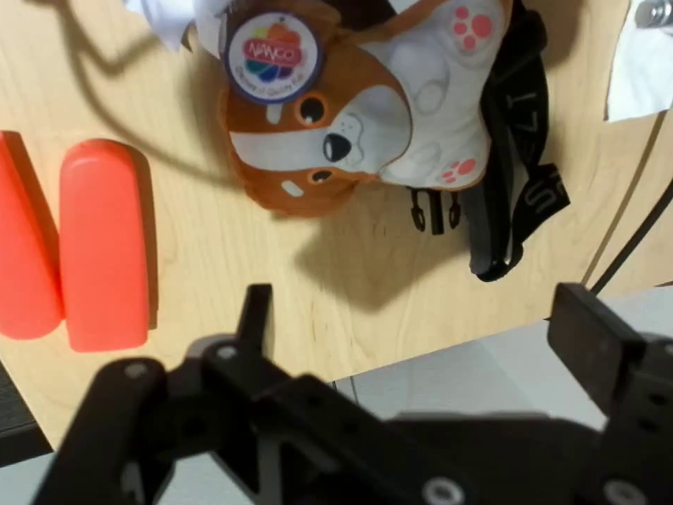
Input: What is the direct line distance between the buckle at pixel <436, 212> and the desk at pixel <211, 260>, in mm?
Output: 136 mm.
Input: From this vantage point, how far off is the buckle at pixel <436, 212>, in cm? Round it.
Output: 31 cm.
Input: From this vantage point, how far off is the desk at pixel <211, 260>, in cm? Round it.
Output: 29 cm.
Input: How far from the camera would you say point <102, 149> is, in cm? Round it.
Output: 23 cm.
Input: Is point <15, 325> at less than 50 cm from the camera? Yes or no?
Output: Yes.
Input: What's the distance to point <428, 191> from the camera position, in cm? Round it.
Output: 31 cm.
